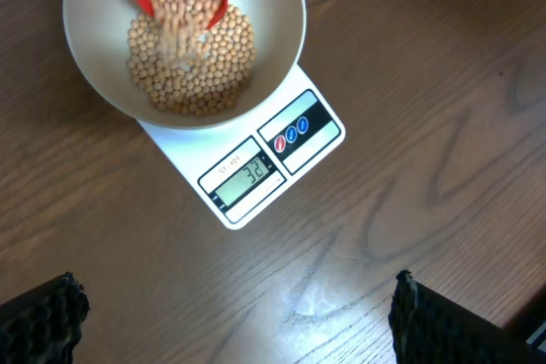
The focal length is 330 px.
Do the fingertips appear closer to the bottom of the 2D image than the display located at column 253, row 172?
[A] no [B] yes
[B]
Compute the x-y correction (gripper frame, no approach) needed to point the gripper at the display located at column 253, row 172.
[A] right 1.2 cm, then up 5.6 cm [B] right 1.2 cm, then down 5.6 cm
[B]
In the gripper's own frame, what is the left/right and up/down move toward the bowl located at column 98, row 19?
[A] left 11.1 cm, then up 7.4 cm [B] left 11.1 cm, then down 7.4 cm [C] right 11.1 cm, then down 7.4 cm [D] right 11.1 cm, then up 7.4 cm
[A]
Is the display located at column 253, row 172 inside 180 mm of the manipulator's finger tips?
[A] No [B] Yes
[A]
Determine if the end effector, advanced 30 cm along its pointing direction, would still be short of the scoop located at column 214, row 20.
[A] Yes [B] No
[B]
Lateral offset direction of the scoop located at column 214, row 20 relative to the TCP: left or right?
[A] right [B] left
[B]
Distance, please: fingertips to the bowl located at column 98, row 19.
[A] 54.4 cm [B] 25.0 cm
[B]
